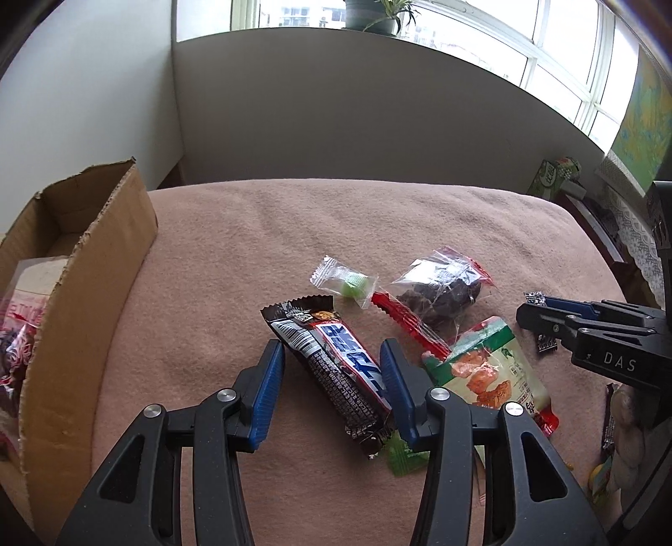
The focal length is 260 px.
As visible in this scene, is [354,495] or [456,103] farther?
[456,103]

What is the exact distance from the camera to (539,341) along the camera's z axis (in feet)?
0.472

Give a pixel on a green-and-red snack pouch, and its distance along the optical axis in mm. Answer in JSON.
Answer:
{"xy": [492, 370], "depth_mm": 122}

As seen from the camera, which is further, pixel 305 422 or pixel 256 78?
pixel 256 78

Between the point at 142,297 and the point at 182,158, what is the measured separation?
59.9 cm

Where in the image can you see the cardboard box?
(84,268)

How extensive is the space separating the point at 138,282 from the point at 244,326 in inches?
3.54

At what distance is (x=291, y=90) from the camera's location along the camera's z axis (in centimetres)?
46.3

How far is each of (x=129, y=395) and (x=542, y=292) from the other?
1.032ft

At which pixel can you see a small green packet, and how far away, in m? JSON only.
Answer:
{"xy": [403, 454], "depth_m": 0.103}

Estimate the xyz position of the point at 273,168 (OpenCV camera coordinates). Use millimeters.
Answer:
(-151, -289, 617)

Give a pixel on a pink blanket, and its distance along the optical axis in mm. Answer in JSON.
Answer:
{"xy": [219, 260], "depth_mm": 163}

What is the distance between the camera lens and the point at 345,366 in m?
0.108

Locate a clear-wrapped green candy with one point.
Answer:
[349, 281]

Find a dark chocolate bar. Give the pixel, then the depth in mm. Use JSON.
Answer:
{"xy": [336, 366], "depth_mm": 108}

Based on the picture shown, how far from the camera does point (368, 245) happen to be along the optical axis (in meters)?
0.185

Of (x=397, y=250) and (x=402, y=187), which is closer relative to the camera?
(x=397, y=250)

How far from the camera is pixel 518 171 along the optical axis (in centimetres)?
63.5

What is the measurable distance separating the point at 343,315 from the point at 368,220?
0.090 m

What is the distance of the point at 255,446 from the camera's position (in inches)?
2.54

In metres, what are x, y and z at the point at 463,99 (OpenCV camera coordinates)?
(0.338, -0.460, 0.477)

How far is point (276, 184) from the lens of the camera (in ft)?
0.732

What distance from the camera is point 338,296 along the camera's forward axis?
0.155 meters
